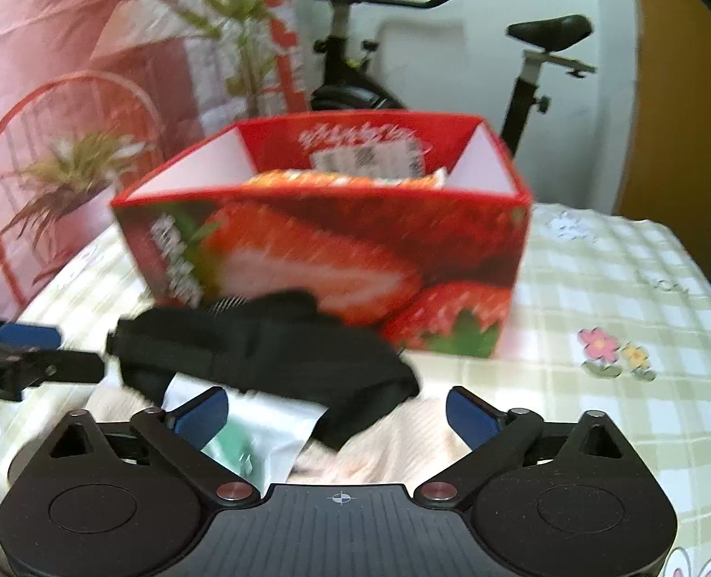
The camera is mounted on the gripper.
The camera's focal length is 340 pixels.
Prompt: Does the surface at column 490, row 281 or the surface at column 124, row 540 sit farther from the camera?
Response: the surface at column 490, row 281

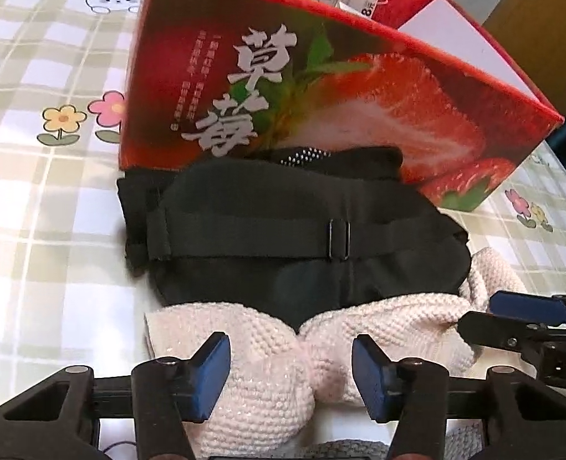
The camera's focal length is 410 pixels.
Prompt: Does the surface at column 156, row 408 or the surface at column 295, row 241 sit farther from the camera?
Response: the surface at column 295, row 241

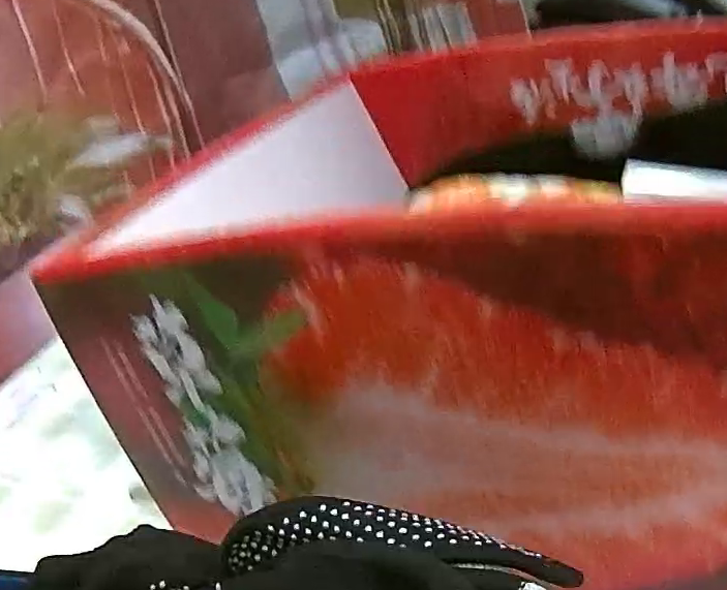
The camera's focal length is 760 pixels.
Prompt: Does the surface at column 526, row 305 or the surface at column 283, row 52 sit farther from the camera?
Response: the surface at column 283, row 52

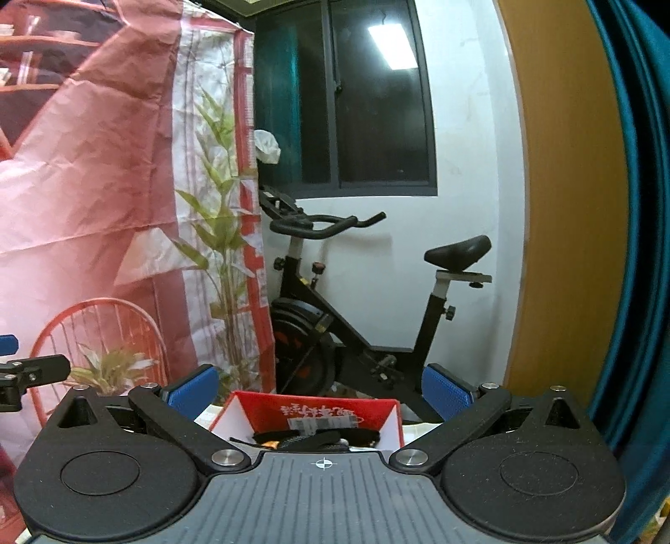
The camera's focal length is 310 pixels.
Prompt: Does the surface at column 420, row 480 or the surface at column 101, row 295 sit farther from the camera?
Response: the surface at column 101, row 295

